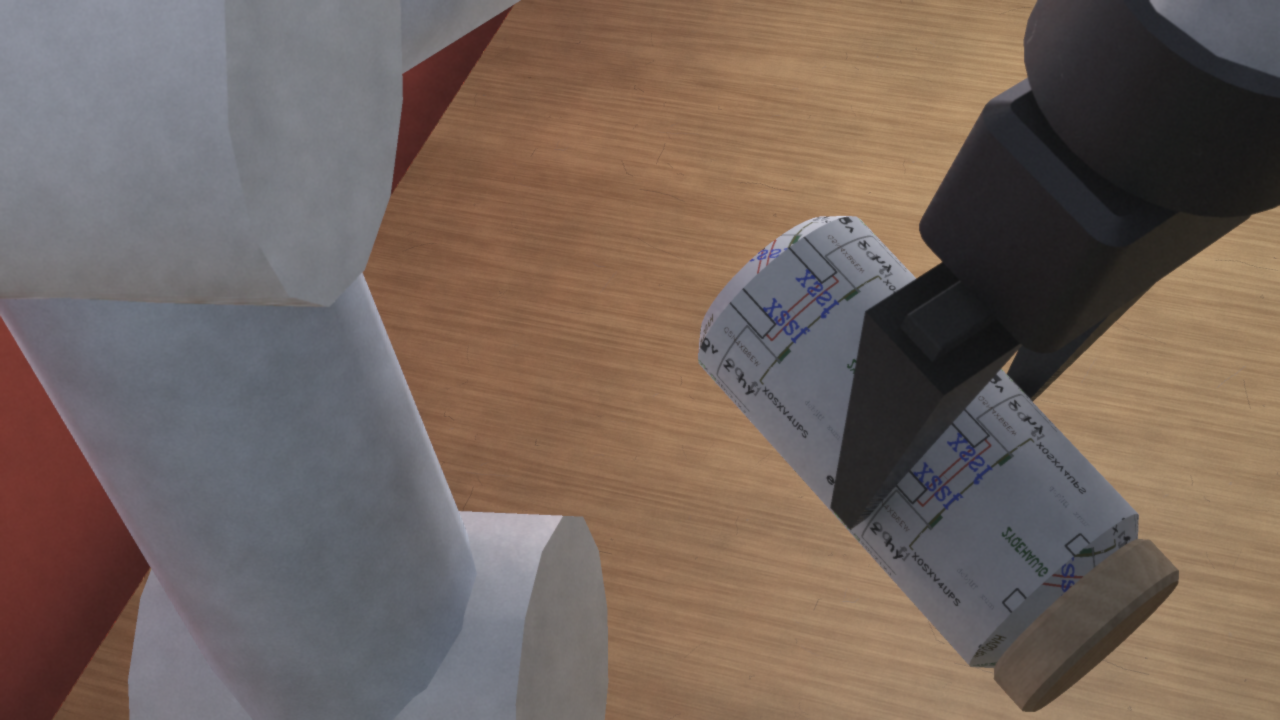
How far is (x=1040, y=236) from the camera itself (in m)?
0.544

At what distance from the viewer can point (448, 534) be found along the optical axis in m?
0.687

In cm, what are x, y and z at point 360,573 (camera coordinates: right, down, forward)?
(-7.3, 5.5, 65.0)

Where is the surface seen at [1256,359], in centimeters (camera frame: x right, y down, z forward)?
(25.1, 0.0, 102.0)

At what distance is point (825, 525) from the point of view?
993 mm

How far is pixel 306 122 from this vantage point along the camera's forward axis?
52.4 centimetres

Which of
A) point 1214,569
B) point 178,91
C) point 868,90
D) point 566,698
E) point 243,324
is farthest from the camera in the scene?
point 868,90

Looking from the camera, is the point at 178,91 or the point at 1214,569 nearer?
the point at 178,91

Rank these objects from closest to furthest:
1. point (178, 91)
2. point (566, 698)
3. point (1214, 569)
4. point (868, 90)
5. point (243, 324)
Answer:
point (178, 91) < point (243, 324) < point (566, 698) < point (1214, 569) < point (868, 90)

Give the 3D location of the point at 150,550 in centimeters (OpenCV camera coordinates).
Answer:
(-12.6, 4.9, 64.7)

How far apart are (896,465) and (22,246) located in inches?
8.67

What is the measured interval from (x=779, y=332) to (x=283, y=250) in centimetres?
19.3

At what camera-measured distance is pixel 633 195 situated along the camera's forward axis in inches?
45.04

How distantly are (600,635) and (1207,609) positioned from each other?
0.271 metres

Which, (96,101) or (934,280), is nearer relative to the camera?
(96,101)

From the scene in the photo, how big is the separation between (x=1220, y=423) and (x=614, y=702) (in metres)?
0.267

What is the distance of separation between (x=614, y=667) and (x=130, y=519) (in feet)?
1.154

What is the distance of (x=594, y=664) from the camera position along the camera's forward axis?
0.780 metres

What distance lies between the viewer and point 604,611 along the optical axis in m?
0.790

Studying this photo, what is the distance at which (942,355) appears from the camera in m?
0.572

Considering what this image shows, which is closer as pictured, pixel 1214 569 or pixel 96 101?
pixel 96 101

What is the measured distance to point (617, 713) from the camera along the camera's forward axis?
3.102 feet

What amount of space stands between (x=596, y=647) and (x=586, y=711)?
2.1cm
